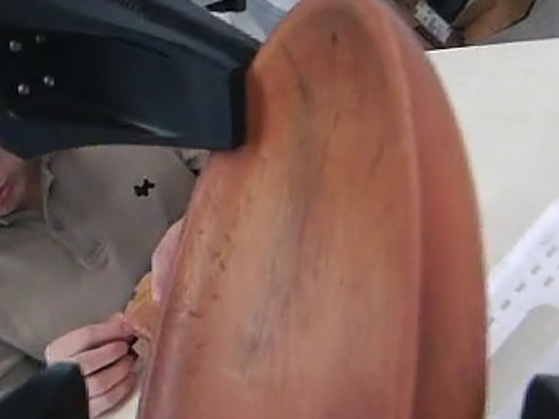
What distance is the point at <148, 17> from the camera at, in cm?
18.1 cm, roughly.
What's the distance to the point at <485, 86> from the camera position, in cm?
Estimated at 63.8 cm.
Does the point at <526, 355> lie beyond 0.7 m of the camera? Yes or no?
no
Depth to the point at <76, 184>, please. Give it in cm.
99.1 cm, roughly.
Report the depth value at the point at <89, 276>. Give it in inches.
About 39.2 in.
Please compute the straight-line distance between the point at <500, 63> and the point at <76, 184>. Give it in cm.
Close to 55.4 cm.
